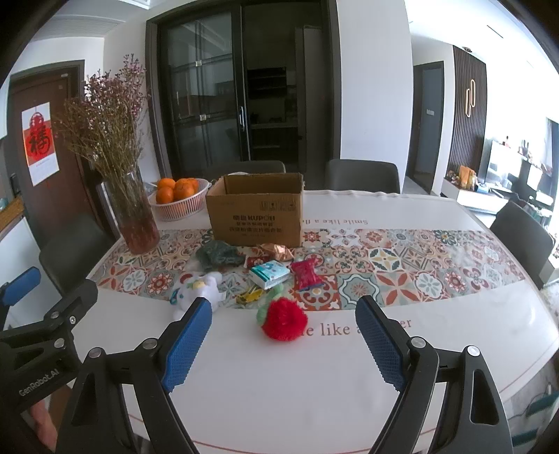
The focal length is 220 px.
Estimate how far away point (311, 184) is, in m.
1.952
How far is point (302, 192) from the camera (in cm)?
48.3
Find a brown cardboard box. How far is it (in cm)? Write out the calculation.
Pixel: (251, 210)
Edge pixels: (207, 208), (302, 210)
Apparent size = sqrt((302 - 207)^2 + (210 - 208)^2) = 95 px
Actual size ≈ 23.2 cm
Distance = focal length * actual size / apparent size = 220 * 23.2 / 95 = 53.7 cm
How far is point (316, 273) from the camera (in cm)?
47.9
